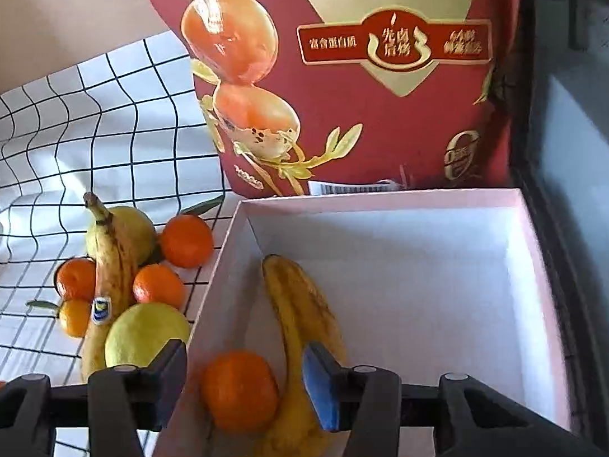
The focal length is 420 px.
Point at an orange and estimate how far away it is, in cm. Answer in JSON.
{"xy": [240, 390], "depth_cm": 22.2}
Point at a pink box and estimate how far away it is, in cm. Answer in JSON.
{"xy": [513, 277], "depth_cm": 24.6}
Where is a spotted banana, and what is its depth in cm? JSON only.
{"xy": [107, 288], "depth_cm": 31.8}
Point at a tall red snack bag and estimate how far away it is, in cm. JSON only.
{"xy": [351, 31], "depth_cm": 21.6}
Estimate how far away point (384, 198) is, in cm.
26.0
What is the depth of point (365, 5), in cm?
20.1
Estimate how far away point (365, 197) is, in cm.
26.4
